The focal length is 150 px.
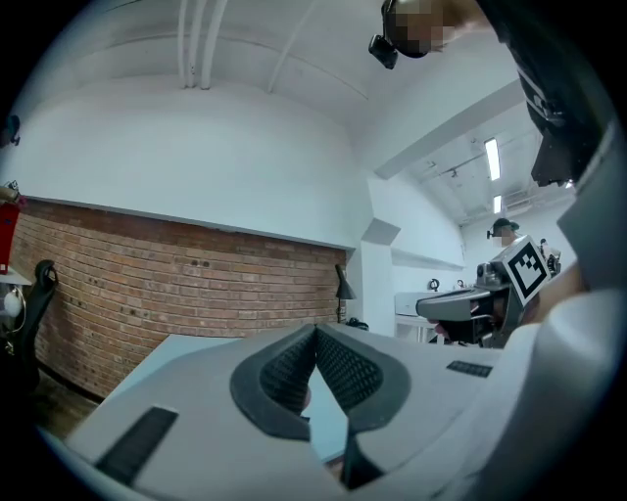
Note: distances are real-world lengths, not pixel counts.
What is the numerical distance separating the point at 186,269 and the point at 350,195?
1386 mm

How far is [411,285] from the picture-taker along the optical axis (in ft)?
5.946

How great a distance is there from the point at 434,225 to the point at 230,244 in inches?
130.78

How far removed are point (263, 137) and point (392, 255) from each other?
68.76 inches

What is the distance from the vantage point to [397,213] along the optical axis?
125.2 cm

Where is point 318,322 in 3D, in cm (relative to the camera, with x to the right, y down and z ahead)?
(4.2, 55.3, 103.4)

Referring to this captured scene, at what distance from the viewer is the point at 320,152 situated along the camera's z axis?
4.148 feet

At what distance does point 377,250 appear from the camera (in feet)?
4.042

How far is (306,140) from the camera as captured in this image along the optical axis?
3.962 feet

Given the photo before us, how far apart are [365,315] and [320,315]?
1.119ft

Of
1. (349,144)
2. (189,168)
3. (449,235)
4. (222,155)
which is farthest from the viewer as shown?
(449,235)

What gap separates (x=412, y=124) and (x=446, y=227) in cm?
324.9

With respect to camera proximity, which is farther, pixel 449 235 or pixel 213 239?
pixel 449 235

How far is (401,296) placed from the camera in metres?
1.434

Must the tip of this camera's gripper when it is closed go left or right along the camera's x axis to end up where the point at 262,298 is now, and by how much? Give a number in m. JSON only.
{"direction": "left", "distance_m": 0.334}

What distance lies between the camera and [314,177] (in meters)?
1.142

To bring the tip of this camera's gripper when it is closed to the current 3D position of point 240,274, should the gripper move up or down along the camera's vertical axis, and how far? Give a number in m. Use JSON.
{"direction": "down", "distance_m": 0.107}

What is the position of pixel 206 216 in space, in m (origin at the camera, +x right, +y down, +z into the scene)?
(-0.591, -0.177, 0.703)

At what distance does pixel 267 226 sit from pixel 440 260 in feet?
9.692

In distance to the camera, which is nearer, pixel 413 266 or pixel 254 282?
pixel 254 282

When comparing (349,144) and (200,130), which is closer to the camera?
(200,130)

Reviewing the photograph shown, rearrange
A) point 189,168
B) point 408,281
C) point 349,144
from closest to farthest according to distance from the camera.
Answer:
point 189,168
point 349,144
point 408,281

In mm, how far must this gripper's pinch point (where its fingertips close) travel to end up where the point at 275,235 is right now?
849

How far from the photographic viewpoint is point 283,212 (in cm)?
93.8

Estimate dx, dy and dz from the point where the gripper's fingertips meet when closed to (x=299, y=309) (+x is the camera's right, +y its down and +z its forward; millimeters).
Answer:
(-106, 375, 876)

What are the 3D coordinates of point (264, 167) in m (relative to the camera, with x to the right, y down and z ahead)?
(-0.347, -0.572, 0.936)

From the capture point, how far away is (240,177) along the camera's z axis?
2.764ft
